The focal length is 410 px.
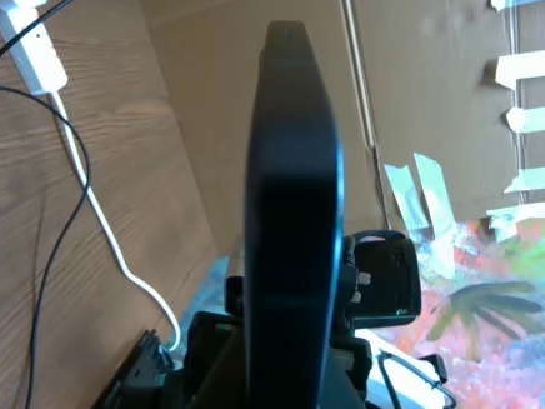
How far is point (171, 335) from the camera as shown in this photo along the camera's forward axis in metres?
0.780

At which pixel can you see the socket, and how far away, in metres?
(29, 39), 0.518 metres

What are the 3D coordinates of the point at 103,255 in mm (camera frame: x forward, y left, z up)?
(625, 263, -80)

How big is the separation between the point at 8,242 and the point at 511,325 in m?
1.129

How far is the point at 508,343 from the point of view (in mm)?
1069

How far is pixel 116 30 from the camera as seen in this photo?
30.62 inches

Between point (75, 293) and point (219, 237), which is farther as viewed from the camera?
point (219, 237)

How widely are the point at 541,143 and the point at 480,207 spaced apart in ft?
0.605

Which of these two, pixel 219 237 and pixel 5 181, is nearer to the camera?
pixel 5 181

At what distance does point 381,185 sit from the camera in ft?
3.182

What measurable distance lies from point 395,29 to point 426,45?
0.074 meters

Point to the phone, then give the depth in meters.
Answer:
(294, 166), 0.050 meters

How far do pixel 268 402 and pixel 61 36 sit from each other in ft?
2.324

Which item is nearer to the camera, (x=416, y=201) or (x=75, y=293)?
(x=75, y=293)

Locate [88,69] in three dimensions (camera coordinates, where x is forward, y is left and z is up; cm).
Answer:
(66.9, 30.8, 22.5)

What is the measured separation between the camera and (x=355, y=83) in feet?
2.940

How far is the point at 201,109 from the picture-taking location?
37.95 inches

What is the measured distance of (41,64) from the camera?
0.533 m

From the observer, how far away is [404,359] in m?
0.437
